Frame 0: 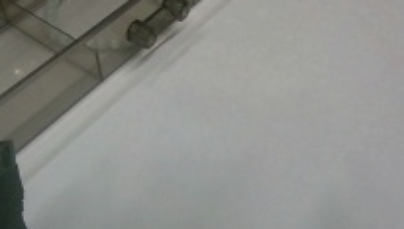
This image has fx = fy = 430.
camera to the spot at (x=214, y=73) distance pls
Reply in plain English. I'd estimate 20.5 centimetres.
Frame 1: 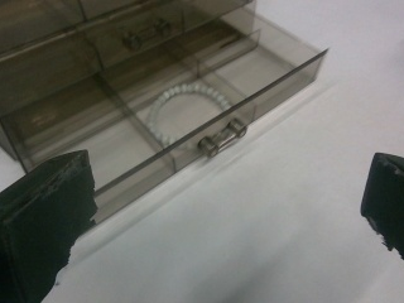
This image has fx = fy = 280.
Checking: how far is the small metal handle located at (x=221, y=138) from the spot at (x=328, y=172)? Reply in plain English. I get 7.5 centimetres.
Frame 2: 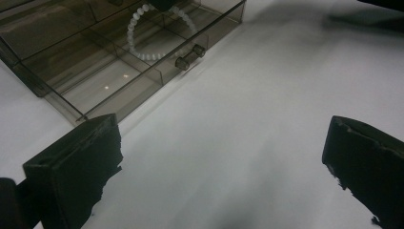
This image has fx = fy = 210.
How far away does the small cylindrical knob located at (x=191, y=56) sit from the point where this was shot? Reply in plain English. Roughly 20.4 centimetres from the viewpoint.
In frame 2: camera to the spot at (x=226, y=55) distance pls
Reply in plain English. The spot at (x=226, y=55) sits about 23.0 centimetres away.
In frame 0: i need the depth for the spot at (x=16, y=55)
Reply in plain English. Maybe 20.9 centimetres.
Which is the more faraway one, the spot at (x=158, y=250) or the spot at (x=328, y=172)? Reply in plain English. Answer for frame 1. The spot at (x=328, y=172) is deeper.
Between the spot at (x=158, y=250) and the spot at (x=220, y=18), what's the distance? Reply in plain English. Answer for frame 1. That's roughly 19.3 centimetres.
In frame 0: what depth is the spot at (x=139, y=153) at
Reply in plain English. It's about 17.5 centimetres away.
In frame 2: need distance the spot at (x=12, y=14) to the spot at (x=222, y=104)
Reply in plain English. Just about 17.1 centimetres.
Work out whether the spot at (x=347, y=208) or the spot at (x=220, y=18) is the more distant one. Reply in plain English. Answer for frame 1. the spot at (x=220, y=18)
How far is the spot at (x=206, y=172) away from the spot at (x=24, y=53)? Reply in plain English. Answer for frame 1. Straight line: 12.8 centimetres.
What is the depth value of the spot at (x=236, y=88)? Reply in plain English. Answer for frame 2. Around 20.1 centimetres.
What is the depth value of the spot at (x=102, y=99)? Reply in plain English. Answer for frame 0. Estimated at 19.3 centimetres.
